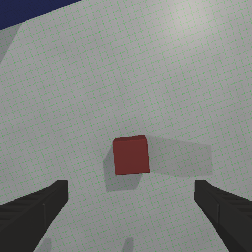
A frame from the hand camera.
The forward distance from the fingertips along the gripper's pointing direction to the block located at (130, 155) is 87 mm.
